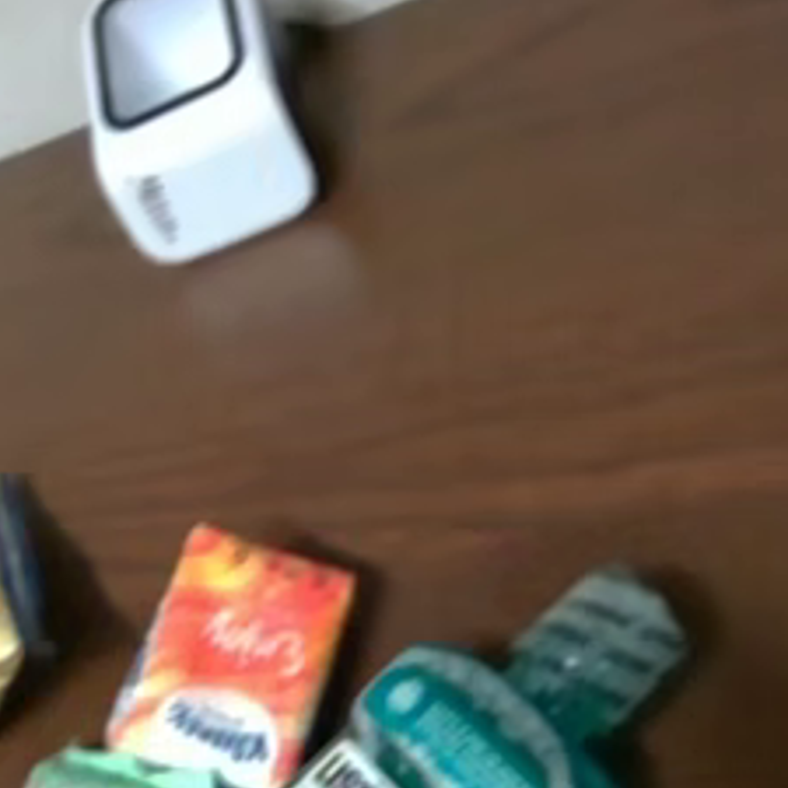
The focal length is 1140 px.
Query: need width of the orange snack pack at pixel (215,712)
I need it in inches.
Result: around 2 inches
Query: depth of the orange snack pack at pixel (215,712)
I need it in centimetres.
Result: around 31 centimetres
